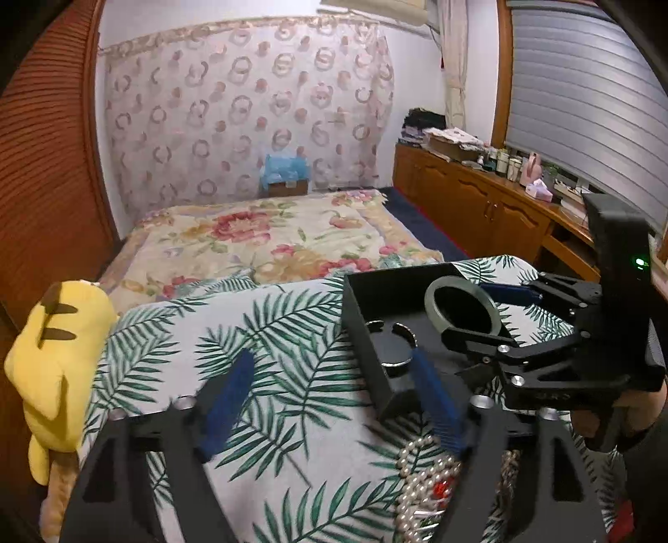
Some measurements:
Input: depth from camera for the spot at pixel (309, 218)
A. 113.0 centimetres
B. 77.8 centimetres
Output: A.
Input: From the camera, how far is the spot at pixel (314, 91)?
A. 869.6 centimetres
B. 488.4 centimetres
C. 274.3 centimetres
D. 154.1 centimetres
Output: D.
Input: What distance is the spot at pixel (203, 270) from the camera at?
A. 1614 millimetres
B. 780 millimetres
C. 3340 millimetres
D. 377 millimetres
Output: B.
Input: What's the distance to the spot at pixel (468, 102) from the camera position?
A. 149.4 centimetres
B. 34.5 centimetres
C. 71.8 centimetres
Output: A.
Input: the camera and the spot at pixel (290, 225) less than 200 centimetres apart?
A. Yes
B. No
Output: A.
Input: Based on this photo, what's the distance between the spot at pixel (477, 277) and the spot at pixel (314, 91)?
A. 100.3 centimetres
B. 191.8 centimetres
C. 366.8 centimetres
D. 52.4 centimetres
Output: B.
